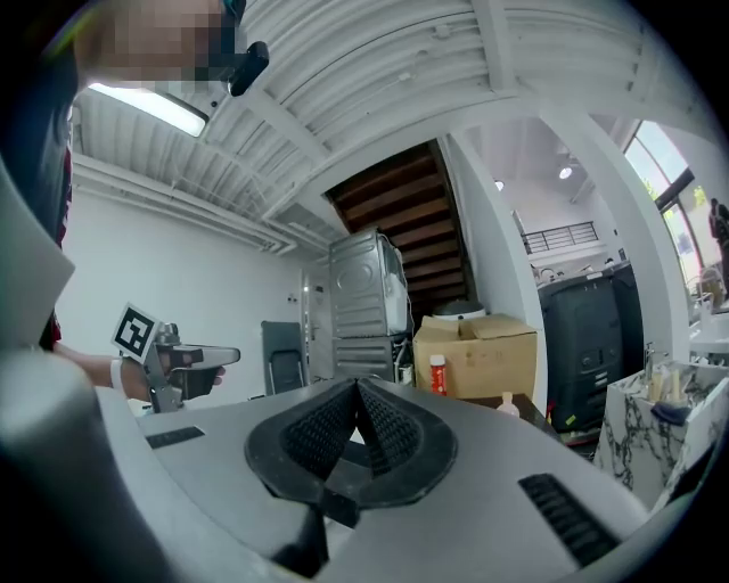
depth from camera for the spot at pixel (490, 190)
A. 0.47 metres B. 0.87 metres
B. 0.87 metres
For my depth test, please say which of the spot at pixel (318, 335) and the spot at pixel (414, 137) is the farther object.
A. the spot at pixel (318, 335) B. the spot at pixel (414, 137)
A. the spot at pixel (318, 335)
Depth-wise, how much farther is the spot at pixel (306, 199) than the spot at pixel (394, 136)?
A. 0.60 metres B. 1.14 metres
A. 0.60 metres
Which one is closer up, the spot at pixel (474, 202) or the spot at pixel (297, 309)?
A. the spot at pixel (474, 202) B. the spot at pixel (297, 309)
A. the spot at pixel (474, 202)
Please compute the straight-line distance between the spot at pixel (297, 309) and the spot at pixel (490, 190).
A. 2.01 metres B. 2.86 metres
B. 2.86 metres
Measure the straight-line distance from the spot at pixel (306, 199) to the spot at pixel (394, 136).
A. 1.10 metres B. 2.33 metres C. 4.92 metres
A. 1.10 metres
